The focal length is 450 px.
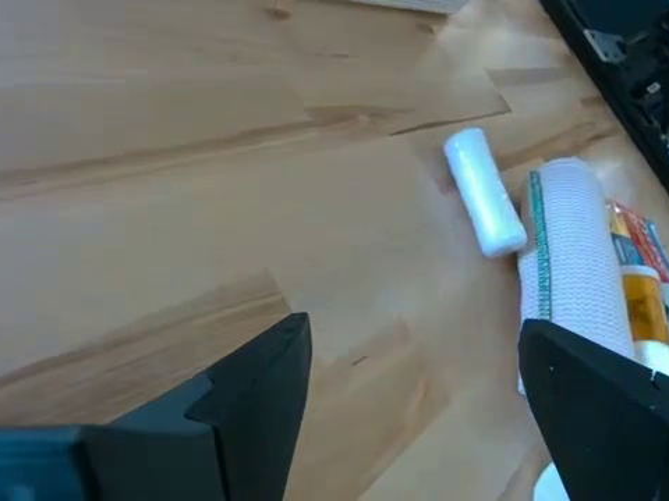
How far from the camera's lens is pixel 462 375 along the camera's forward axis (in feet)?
0.701

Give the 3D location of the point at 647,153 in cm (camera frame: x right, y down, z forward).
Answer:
(40.8, -12.7, 55.2)

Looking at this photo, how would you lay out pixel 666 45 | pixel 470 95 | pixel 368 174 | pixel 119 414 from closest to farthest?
pixel 119 414, pixel 368 174, pixel 470 95, pixel 666 45

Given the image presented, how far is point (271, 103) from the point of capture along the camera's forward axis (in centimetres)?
22.8

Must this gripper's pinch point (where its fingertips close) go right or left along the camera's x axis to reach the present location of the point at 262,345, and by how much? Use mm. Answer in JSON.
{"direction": "left", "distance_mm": 33}

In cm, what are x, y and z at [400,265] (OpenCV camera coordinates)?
(3.3, 0.7, 22.3)

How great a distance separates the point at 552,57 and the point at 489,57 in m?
0.159

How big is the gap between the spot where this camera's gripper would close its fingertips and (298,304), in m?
0.082

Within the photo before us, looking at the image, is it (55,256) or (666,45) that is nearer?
(55,256)

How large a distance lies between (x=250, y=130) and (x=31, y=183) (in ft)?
0.298

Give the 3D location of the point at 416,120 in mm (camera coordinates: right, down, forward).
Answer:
(54, -85, 293)

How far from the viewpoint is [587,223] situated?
26.1cm

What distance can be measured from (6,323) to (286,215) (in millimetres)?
105

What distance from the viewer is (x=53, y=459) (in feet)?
0.120

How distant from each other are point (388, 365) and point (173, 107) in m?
0.142

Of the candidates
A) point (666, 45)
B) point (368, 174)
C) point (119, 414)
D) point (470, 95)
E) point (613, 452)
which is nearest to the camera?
point (613, 452)

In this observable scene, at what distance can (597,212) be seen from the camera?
0.883 feet

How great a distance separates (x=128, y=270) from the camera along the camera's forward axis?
0.511ft

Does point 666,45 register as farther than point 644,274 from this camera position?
Yes

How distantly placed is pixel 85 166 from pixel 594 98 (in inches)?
22.55

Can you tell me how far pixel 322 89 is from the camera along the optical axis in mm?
254

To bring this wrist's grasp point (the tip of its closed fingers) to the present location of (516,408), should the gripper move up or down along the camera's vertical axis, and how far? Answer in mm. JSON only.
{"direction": "down", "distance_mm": 61}

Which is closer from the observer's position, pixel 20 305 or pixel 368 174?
pixel 20 305

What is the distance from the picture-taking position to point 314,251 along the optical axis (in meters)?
0.199

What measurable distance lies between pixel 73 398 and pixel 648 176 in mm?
635

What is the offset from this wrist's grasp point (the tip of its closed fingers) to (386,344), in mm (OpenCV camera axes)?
(3, 21, 89)

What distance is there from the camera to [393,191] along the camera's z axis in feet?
0.812
